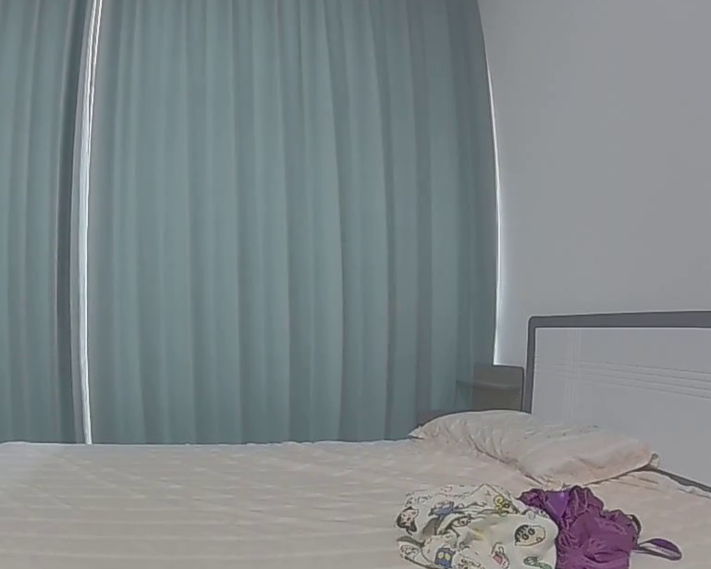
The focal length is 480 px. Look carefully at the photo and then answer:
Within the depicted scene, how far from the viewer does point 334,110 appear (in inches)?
82.55

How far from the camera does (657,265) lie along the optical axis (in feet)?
4.413

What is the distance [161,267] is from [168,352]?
1.118ft

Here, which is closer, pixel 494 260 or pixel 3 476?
pixel 3 476

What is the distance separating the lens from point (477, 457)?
1.363 m

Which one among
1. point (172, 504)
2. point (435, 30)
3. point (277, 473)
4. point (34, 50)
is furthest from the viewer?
point (435, 30)

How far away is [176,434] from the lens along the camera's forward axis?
176.5cm

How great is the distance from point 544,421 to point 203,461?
1.122 meters

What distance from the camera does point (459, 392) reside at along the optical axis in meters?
2.171

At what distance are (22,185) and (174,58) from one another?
0.836 meters

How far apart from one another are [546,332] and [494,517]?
1207 millimetres

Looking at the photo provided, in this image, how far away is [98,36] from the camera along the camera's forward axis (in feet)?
6.091

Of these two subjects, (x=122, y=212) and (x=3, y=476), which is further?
(x=122, y=212)

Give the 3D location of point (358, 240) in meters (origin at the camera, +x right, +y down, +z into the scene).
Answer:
(0.014, -0.186, 2.062)

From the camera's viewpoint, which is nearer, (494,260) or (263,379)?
(263,379)

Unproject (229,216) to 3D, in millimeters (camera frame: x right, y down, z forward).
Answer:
(-496, -284, 1923)

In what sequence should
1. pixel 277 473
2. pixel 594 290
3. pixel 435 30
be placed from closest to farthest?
pixel 277 473, pixel 594 290, pixel 435 30

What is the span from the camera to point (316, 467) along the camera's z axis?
1250mm

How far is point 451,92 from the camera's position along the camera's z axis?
2.271 meters

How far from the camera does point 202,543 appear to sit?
0.710 m

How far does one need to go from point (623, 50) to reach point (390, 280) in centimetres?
122.0

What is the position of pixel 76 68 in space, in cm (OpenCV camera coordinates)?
(-112.9, -98.9, 181.6)

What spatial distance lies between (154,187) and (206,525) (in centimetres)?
146.8
